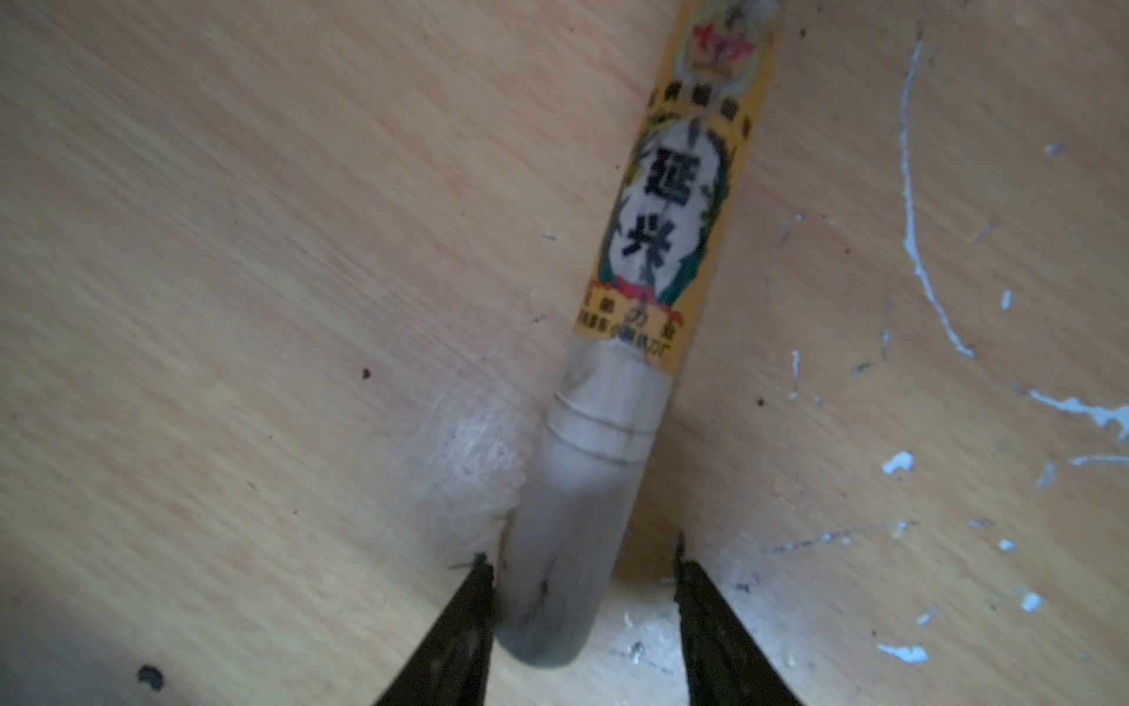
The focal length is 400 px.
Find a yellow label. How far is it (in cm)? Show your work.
Location: (644, 297)
Edges: (629, 158), (729, 191)
Apparent size = sqrt((729 - 629)^2 + (191 - 158)^2) = 105 px
Actual size: about 2.1 cm
Distance from the camera = focal length * actual size / apparent size = 400 * 2.1 / 105 = 8.0 cm
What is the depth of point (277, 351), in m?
0.103
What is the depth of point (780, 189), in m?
0.091
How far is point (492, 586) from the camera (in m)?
0.091
